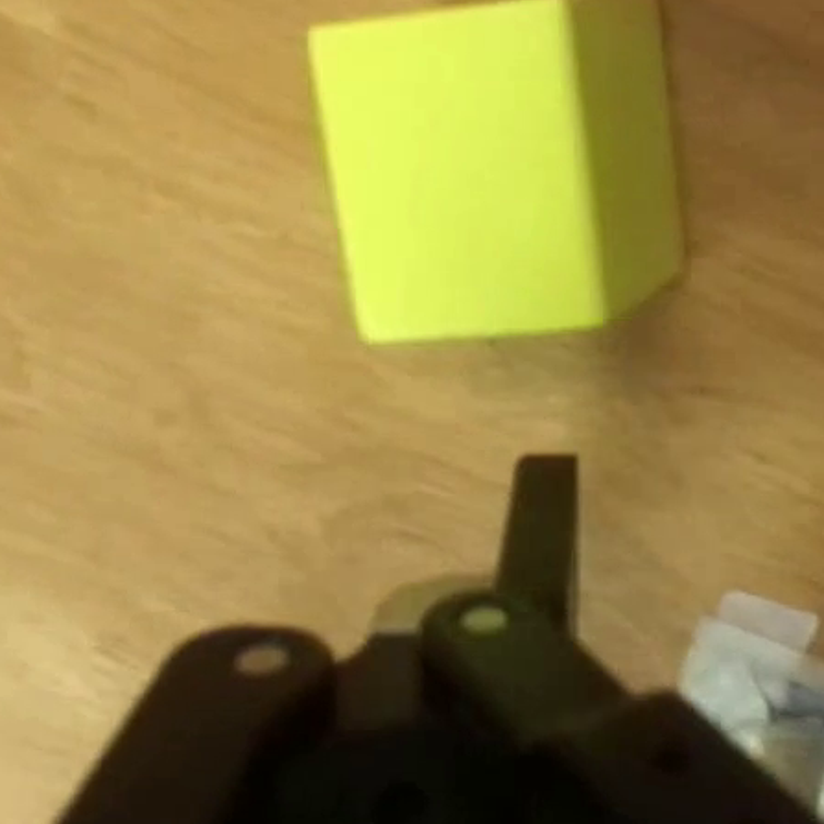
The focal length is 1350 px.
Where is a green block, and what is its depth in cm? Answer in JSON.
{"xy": [493, 105], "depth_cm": 13.7}
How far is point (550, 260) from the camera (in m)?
0.140
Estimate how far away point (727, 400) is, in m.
0.171
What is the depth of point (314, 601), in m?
0.189
